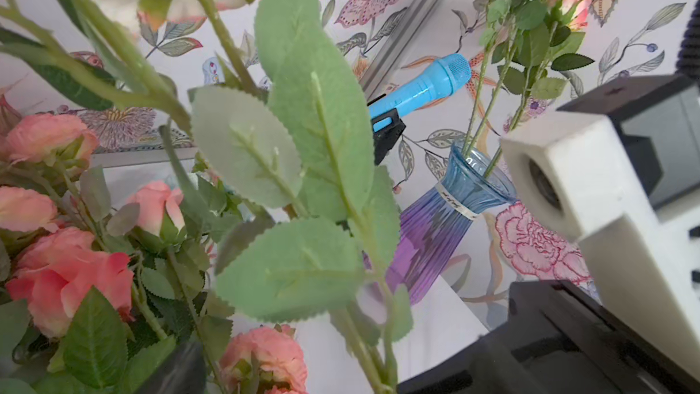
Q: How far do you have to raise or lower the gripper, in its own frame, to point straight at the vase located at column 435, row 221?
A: 0.221 m down.
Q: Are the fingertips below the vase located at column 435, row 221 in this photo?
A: Yes.
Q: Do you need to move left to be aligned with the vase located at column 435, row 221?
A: No.
